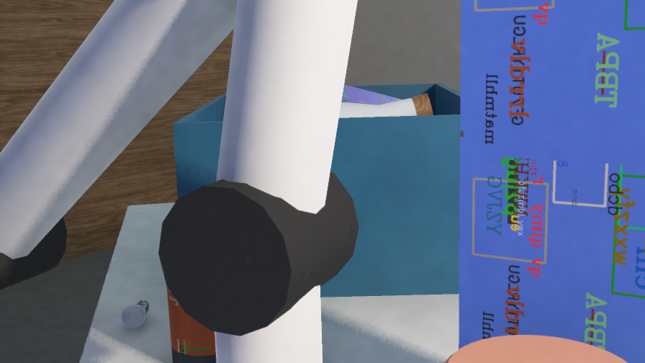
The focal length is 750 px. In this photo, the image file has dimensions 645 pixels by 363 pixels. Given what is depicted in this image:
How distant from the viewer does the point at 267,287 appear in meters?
0.342

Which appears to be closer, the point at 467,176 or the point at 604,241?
the point at 604,241

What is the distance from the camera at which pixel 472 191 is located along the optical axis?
359 millimetres

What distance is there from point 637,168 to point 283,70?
0.159m

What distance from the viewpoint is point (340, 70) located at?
35.0cm

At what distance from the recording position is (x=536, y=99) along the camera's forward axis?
1.101 ft

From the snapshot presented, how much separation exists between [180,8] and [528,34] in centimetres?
16.5

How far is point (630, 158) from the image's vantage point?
32.1 centimetres

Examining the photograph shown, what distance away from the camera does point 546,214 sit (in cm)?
34.3

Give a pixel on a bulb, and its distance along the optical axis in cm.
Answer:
[134, 314], 64.0 cm

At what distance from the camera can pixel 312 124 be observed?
34.5 cm

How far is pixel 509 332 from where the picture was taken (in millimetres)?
363

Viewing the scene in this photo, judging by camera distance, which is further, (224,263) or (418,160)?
(418,160)

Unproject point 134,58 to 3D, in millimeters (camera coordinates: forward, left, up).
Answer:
(385, 97, 63)

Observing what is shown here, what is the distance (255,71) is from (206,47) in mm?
62

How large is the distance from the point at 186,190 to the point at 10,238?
22.1cm

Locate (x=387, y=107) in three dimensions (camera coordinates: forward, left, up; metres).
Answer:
(0.808, -0.071, 0.080)

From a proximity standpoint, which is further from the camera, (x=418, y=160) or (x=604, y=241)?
(x=418, y=160)
